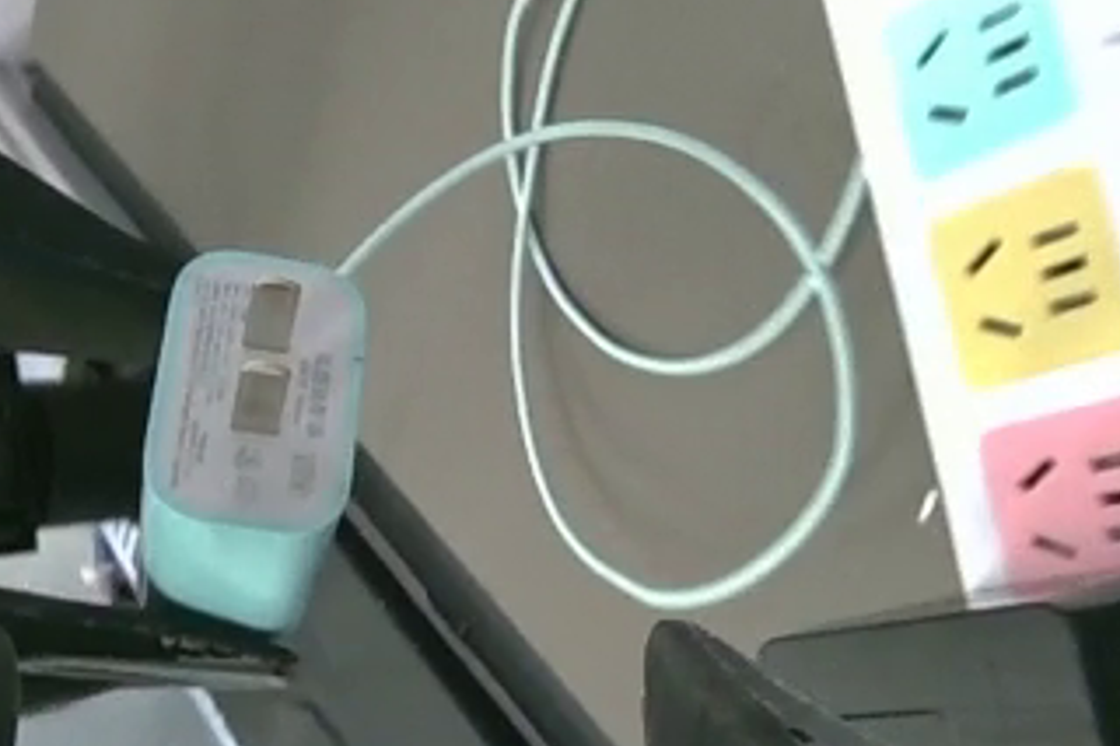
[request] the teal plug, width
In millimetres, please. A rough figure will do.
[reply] about 27 mm
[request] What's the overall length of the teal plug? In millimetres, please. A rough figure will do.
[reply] about 50 mm
